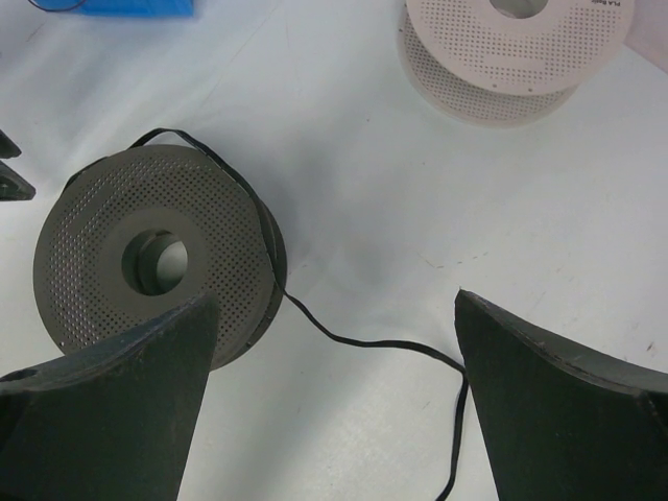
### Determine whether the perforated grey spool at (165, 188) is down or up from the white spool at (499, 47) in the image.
Down

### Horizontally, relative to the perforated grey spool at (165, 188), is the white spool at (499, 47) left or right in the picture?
Right

